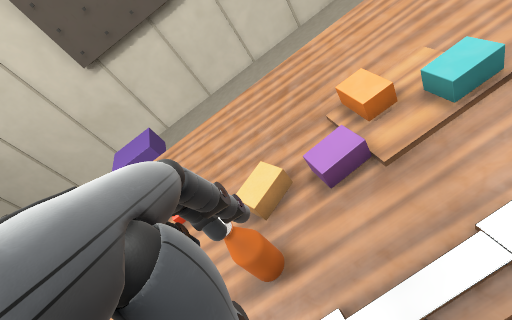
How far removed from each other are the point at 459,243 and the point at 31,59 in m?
3.159

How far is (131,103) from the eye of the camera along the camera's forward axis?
285.7cm

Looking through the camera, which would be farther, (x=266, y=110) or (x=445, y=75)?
(x=266, y=110)

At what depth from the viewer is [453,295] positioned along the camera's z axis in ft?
1.085

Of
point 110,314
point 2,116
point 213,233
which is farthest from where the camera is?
point 2,116

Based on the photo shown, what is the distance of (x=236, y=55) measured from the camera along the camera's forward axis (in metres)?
2.935

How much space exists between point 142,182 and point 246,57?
309.0cm

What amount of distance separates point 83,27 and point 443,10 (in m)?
2.650

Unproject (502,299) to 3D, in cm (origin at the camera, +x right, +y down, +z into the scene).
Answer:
(28.0, 15.9, 31.4)

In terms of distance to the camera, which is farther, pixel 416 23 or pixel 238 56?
pixel 238 56

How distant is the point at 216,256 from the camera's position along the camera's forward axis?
22.45 inches

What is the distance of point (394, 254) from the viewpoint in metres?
0.401

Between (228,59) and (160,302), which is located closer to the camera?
(160,302)

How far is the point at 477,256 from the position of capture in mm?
342

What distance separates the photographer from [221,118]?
36.59 inches

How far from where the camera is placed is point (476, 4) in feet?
2.080

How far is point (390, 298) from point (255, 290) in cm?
21.6

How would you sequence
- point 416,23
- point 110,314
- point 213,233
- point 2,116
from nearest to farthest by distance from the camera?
point 110,314
point 213,233
point 416,23
point 2,116

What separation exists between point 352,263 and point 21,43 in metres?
3.053

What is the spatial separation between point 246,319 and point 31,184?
3.758 metres

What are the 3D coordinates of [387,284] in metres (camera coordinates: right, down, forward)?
(0.182, 0.172, 0.382)

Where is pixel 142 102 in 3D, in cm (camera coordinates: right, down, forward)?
(-118.5, -60.0, 288.7)

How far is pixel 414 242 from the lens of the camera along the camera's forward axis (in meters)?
0.397
